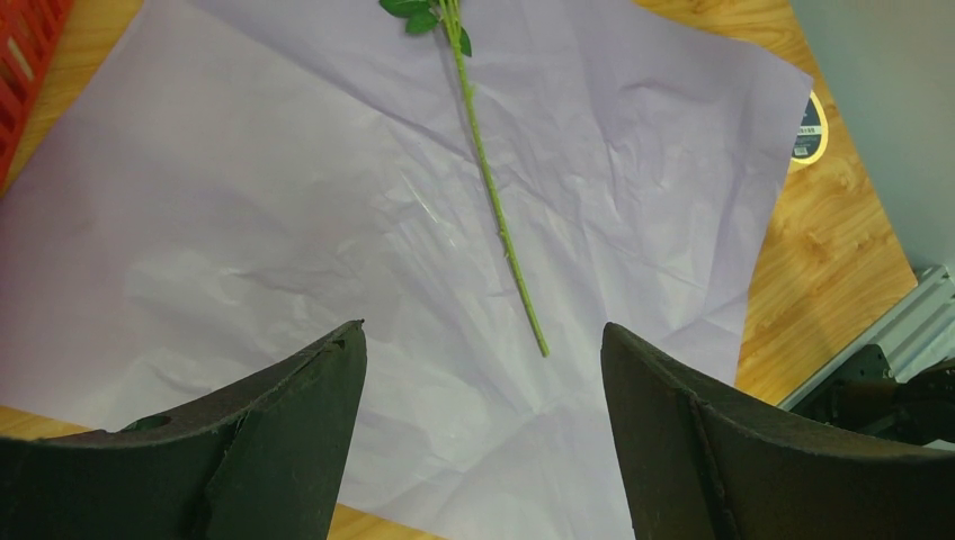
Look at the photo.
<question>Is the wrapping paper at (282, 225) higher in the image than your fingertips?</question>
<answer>yes</answer>
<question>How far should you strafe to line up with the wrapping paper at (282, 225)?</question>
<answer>13.9 centimeters to the left</answer>
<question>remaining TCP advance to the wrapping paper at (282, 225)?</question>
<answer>15.4 centimeters</answer>
